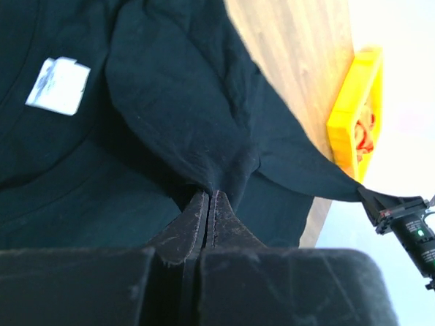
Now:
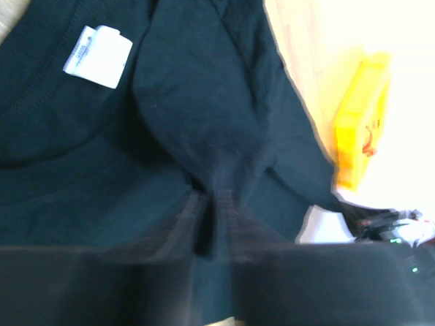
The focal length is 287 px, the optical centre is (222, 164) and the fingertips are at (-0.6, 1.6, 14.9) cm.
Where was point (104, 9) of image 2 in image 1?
[60, 42]
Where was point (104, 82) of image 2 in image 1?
[63, 111]
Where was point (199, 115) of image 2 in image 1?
[181, 126]
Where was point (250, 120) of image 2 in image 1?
[230, 127]
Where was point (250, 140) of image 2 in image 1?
[233, 145]
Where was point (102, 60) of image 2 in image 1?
[60, 88]
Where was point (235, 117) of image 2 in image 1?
[215, 125]
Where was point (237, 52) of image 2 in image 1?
[208, 64]
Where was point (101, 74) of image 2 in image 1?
[59, 102]
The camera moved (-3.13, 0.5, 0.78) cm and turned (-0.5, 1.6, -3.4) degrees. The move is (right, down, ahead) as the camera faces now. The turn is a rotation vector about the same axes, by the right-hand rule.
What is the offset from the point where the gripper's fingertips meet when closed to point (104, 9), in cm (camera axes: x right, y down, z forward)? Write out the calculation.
Same point in image 1: (60, 42)
Lens distortion: small
Without the rotation = (60, 42) rotated by (0.5, -1.6, 3.4) degrees = (56, 27)
Shift in x = 56 - 104 = -48 px
Pixels from centre = 56 - 222 = -166 px
Depth = (focal length * move right - pixels from centre * move ahead) / shift = (287 * (-3.13) - (-166) * 0.78) / (-48) = (-898.31 - (-129.48)) / (-48) = -768.83 / (-48) = 16.0 cm
Right of the camera ~ -6.7 cm
Down from the camera ~ -8.8 cm
Offset = (right, down, depth) - fingertips = (-6.7, -8.8, 16.0) - (-0.6, 1.6, 14.9) = (-6.1, -10.4, 1.1) cm
Is that point where the fingertips would close? no
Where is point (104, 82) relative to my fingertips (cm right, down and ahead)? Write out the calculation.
Same point in image 1: (63, 111)
Lens distortion: small
Without the rotation = (63, 111) rotated by (0.5, -1.6, 3.4) degrees = (56, 98)
Shift in x = 56 - 104 = -48 px
Pixels from centre = 56 - 222 = -166 px
Depth = (focal length * move right - pixels from centre * move ahead) / shift = (287 * (-3.13) - (-166) * 0.78) / (-48) = (-898.31 - (-129.48)) / (-48) = -768.83 / (-48) = 16.0 cm
Right of the camera = (x - centre x) * depth / focal length = (104 - 222) * 16.0 / 287 = -6.6 cm
Down from the camera = (y - centre y) * depth / focal length = (82 - 164) * 16.0 / 287 = -4.6 cm
Offset = (right, down, depth) - fingertips = (-6.6, -4.6, 16.0) - (-0.6, 1.6, 14.9) = (-6.0, -6.2, 1.1) cm
Is that point where the fingertips would close? no
